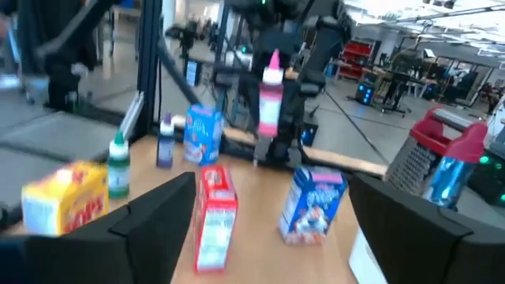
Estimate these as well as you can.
To get the bottle at 118,162 sliding toward the white cap at 272,74, which side of it do I hit, right or left, camera view? Left
Scanning this image right to left, as in Arabic, would you reach the bottle at 118,162 before or after the centre? After
